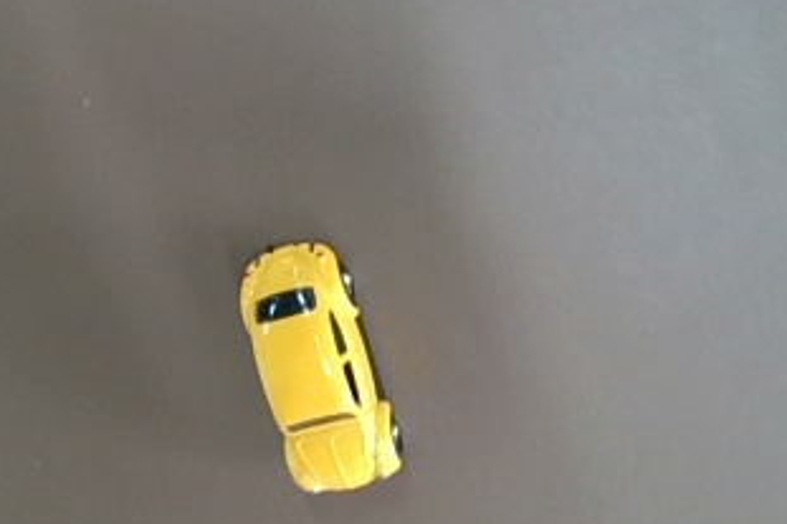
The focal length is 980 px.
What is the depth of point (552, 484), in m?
0.416
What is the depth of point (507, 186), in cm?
40.2
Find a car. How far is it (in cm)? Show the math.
Location: (320, 370)
Edges: (278, 245), (356, 489)
Apparent span = sqrt((356 - 278)^2 + (489 - 245)^2) = 256 px
Actual span: about 10.6 cm
Distance = focal length * actual span / apparent span = 980 * 10.6 / 256 = 40.6 cm
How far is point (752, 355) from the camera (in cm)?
39.3
